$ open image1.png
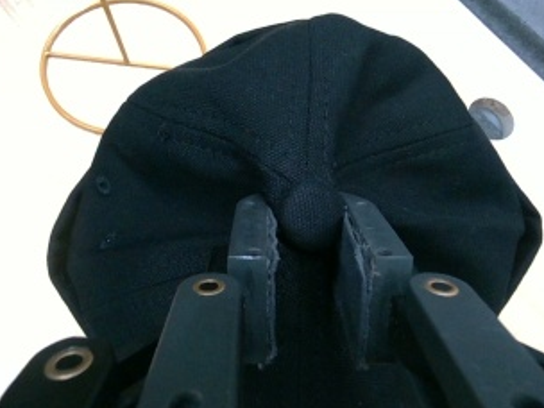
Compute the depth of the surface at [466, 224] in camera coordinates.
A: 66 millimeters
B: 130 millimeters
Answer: B: 130 millimeters
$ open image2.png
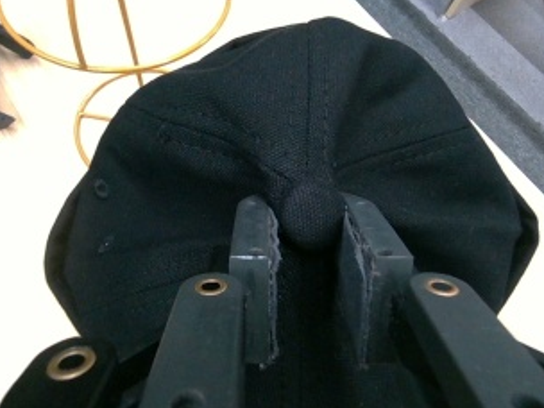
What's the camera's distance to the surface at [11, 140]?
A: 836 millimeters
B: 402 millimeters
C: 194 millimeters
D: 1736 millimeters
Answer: B: 402 millimeters
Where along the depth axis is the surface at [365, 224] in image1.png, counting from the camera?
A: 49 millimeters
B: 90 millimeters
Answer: B: 90 millimeters
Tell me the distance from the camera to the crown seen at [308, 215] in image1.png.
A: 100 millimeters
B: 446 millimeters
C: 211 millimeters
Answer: A: 100 millimeters
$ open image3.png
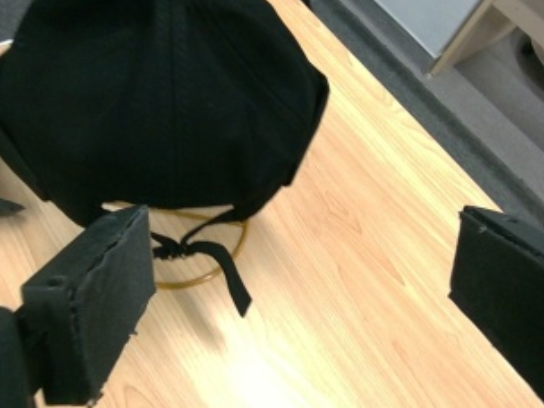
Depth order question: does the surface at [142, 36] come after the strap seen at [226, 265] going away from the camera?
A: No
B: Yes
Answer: A: No
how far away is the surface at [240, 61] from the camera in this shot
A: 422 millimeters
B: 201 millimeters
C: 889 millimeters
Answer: B: 201 millimeters
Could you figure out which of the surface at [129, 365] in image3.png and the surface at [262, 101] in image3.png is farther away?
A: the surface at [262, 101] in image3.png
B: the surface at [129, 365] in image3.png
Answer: B: the surface at [129, 365] in image3.png
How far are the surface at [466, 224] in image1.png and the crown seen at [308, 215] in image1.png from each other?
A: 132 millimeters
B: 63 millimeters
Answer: B: 63 millimeters
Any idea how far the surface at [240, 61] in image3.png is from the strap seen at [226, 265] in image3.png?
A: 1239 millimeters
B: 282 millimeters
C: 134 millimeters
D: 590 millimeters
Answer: C: 134 millimeters
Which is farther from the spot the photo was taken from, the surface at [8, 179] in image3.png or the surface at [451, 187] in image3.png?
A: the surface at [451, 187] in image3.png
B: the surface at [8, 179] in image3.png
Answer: A: the surface at [451, 187] in image3.png
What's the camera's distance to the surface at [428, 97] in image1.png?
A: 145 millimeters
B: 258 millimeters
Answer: A: 145 millimeters
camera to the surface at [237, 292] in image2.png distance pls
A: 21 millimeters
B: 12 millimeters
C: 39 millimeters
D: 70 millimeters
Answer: D: 70 millimeters
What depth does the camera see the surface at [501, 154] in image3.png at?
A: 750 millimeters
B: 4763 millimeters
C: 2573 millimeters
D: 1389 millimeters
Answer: D: 1389 millimeters
